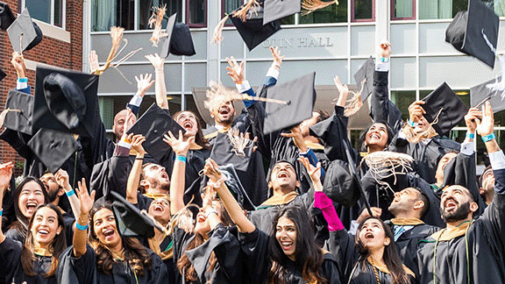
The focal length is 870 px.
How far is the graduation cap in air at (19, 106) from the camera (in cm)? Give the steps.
Edge pixels: (19, 90), (19, 132)
Physical size ≈ 35.7 cm
Size in pixels = 132 − 90 = 42 px
Depth = focal length × physical size ÷ size in pixels = 870 × 35.7 ÷ 42 = 739.5 cm
